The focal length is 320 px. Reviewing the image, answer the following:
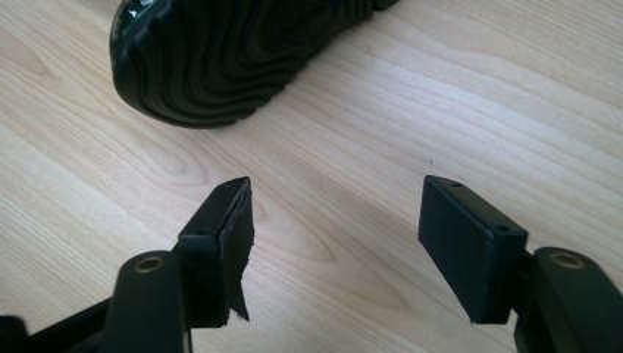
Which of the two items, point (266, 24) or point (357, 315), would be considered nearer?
point (266, 24)

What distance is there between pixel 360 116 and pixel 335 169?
0.030 metres

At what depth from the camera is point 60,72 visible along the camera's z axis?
0.185 meters

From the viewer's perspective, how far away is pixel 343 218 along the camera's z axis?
156 mm

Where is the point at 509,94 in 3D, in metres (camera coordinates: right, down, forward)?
(0.097, -0.040, 0.155)

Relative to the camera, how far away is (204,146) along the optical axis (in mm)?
169

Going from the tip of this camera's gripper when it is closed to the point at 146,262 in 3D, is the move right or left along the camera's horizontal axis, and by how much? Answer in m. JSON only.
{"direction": "left", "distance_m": 0.044}

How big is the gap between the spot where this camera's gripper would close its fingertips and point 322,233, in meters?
0.049

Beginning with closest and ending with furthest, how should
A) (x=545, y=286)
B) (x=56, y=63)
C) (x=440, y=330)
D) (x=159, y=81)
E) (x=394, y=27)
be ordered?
(x=545, y=286)
(x=159, y=81)
(x=440, y=330)
(x=394, y=27)
(x=56, y=63)

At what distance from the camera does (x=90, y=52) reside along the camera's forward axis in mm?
185

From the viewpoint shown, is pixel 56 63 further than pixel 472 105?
Yes

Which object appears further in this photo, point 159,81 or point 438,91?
point 438,91

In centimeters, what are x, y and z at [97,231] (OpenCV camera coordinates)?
(-11.4, 3.0, 16.9)

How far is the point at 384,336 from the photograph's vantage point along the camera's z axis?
0.481 feet

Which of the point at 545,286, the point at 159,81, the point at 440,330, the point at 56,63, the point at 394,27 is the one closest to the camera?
the point at 545,286

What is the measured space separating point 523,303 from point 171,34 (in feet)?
0.404

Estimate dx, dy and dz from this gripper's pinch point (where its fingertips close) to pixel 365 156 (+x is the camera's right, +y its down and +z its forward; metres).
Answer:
(0.018, -0.016, 0.047)

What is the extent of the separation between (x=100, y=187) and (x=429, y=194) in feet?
0.552

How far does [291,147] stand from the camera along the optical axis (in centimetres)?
16.4

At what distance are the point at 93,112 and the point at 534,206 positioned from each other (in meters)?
0.234

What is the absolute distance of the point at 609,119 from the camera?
0.148 metres

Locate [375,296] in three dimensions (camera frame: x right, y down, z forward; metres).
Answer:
(0.030, 0.056, 0.149)

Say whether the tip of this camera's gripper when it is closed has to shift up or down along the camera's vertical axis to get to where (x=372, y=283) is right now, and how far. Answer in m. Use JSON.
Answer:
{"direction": "down", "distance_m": 0.044}

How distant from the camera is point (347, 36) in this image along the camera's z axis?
0.168 meters

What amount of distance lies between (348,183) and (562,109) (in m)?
0.107

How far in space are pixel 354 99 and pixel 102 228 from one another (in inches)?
5.90

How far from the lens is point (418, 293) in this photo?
5.80 inches
